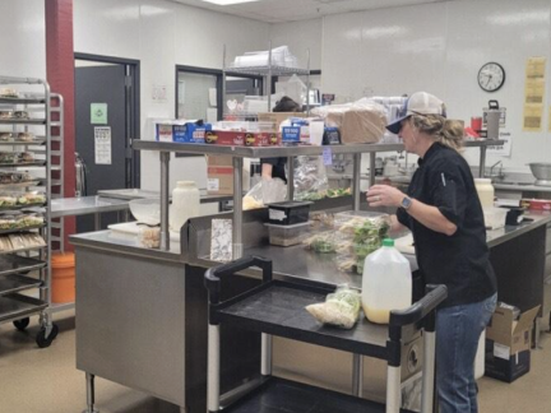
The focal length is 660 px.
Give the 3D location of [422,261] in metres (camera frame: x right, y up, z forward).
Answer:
(0.55, -0.21, 2.44)

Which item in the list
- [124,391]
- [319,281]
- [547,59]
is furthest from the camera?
[547,59]

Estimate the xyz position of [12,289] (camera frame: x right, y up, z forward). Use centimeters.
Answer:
(-164, -52, 415)

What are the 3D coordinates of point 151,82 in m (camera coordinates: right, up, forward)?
(-1.35, 1.35, 7.17)

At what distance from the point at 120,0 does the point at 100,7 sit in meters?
0.28

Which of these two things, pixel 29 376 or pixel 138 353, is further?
pixel 29 376

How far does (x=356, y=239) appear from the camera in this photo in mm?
2717

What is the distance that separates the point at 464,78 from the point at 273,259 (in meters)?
5.06

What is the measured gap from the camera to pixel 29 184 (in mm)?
4230

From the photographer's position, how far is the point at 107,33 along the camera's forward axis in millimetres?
6681

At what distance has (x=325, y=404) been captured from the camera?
2.16 metres

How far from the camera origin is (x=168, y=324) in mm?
2896

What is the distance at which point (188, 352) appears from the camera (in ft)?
9.40

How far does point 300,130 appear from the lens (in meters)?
2.75

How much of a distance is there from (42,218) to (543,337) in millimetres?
3510

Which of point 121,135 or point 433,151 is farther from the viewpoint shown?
point 121,135

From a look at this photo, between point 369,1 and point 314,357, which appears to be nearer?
point 314,357

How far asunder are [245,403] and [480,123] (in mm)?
2750

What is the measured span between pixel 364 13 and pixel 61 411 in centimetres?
589

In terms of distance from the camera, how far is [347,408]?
83.6 inches

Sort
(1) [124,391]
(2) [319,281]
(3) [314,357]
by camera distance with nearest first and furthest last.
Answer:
(2) [319,281], (3) [314,357], (1) [124,391]

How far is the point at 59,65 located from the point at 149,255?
3216mm

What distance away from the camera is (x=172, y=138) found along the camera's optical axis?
2.77 m
